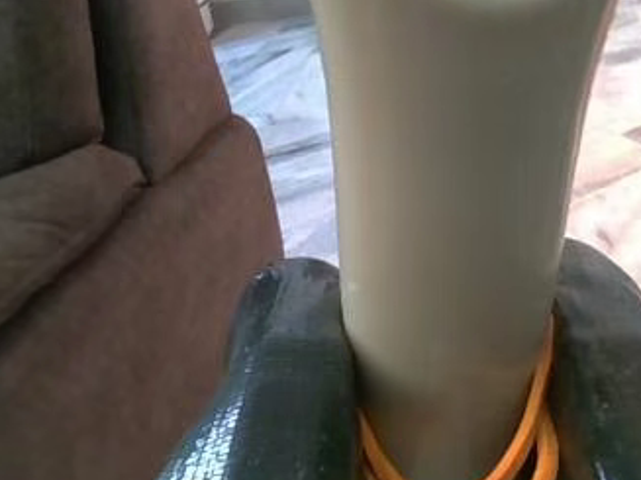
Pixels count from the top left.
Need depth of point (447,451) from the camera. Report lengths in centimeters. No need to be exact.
about 8 cm
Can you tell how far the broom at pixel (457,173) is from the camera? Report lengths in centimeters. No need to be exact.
about 6 cm
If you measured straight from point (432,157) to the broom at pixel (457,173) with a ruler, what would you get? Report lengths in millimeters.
about 2 mm
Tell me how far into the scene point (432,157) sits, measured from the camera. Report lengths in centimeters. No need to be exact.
about 6 cm
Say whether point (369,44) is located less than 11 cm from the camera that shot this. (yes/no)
yes
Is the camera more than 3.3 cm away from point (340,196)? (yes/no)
yes
